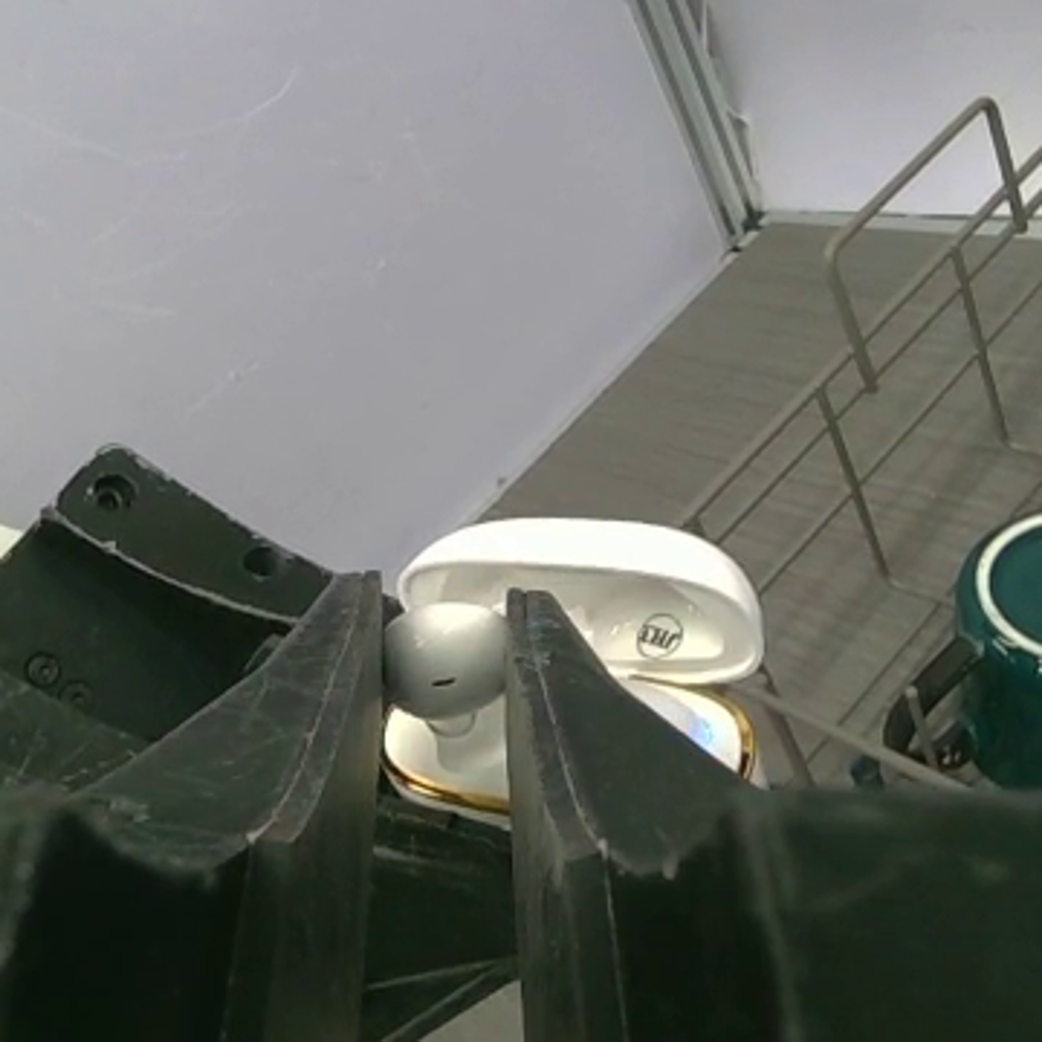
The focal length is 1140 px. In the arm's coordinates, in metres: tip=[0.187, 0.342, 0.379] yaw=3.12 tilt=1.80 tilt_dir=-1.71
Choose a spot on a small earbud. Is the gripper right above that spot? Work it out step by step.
Small earbud: pixel (441, 649)
Spot straight below the gripper: below the picture
Error right in the picture: about 0.002 m
Error up in the picture: about -0.008 m (measured in the arm's xy plane; from this camera angle, the point appears above the landing spot)
Picture right, in the arm's axes = (cos(yaw), sin(yaw)) = (cos(3.12), sin(3.12)) = (-1.000, 0.022)
Picture up, in the arm's axes = (-sin(yaw), cos(yaw)) = (-0.022, -1.000)
Move = error right * picture right + error up * picture up = 0.002 * (-1.000, 0.022) + (-0.008) * (-0.022, -1.000) = (-0.002, 0.008) m
Target = tip + move = (0.187, 0.342) + (-0.002, 0.008) = (0.185, 0.350) m
Distance to move = sqrt((-0.002)^2 + 0.008^2) = 0.008 m
Lined up (within 0.02 m)? 0.008 < 0.02, so yes
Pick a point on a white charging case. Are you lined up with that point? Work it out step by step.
White charging case: pixel (661, 603)
Spot straight below the gripper: below the picture
Error right in the picture: about 0.027 m
Error up in the picture: about 0.004 m
Picture right, in the arm's axes = (cos(yaw), sin(yaw)) = (cos(3.12), sin(3.12)) = (-1.000, 0.022)
Picture up, in the arm's axes = (-sin(yaw), cos(yaw)) = (-0.022, -1.000)
Move = error right * picture right + error up * picture up = 0.027 * (-1.000, 0.022) + 0.004 * (-0.022, -1.000) = (-0.027, -0.003) m
Target = tip + move = (0.187, 0.342) + (-0.027, -0.003) = (0.160, 0.339) m
Distance to move = sqrt((-0.027)^2 + (-0.003)^2) = 0.027 m
Lined up (within 0.02 m)? 0.027 >= 0.02, so no
